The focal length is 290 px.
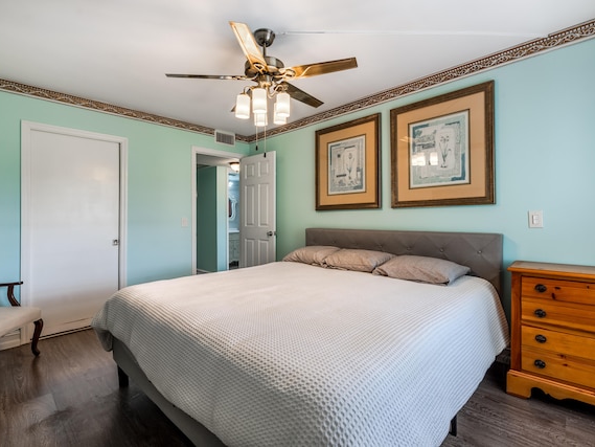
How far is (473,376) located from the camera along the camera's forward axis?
1431 mm

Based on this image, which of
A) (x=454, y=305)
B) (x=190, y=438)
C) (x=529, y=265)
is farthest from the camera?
(x=529, y=265)

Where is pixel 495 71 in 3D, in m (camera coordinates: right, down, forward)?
(1.58, -1.21, 2.30)

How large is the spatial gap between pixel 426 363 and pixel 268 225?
3.08 meters

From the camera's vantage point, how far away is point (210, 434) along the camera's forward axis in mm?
1203

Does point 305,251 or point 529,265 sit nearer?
point 529,265

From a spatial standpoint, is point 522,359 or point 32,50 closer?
point 522,359

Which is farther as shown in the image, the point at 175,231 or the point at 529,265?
the point at 175,231

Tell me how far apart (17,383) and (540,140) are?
4156 mm

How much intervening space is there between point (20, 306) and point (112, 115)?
2098mm

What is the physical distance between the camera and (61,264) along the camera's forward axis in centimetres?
310

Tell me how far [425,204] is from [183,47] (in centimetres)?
235

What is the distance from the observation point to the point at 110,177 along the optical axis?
3.38 m

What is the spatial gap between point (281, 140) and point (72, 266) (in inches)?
111

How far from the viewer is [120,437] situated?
1.63 meters

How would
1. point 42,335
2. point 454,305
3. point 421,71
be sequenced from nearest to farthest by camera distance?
point 454,305 → point 421,71 → point 42,335

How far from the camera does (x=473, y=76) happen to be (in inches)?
95.2

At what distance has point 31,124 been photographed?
2914 millimetres

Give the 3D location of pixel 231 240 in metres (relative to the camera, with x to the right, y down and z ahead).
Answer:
(-1.51, 0.39, 6.84)

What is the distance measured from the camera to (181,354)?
128 cm

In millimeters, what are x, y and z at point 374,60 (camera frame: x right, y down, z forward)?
(626, -1314, 2355)

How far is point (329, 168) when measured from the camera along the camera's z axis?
3468mm

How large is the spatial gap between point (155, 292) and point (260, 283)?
67 cm
